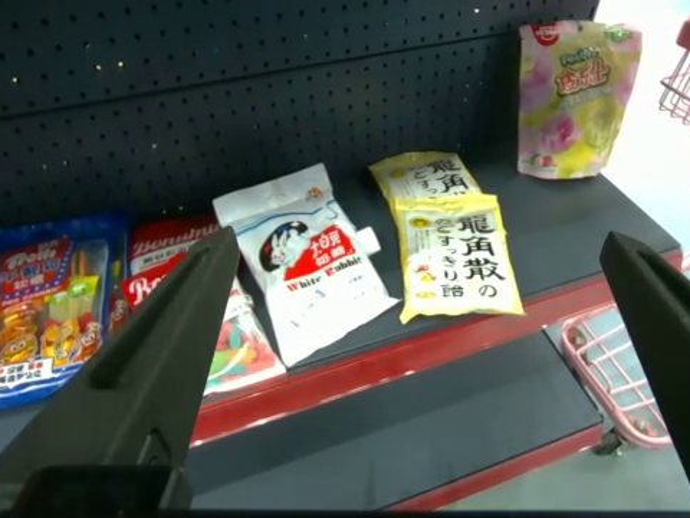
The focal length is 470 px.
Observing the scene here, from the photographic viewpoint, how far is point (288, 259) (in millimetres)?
520

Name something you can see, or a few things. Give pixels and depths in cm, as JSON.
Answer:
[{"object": "pink bag", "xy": [577, 94], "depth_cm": 60.2}, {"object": "white candy bag", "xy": [305, 259], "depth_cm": 52.4}]

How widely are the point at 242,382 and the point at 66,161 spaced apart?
33.3 centimetres

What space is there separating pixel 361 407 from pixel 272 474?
0.186 m

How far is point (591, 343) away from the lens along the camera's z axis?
918 mm

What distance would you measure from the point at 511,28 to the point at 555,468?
0.779 metres

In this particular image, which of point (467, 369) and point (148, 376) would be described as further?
point (467, 369)

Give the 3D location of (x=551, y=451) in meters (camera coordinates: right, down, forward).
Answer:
(0.373, 0.348, 0.812)

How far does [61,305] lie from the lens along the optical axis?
0.510 m

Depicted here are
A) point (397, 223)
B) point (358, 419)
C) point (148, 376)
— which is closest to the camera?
point (148, 376)

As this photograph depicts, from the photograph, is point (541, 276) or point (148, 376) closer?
point (148, 376)

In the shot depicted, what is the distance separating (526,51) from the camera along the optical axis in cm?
58.6

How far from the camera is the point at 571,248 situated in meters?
0.568

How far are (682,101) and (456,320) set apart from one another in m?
0.418

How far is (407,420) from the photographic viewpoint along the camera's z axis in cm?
83.8

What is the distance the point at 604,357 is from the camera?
93.9cm

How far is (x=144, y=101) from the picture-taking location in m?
0.547

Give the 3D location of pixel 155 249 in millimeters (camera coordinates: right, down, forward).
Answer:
(-224, -10, 585)
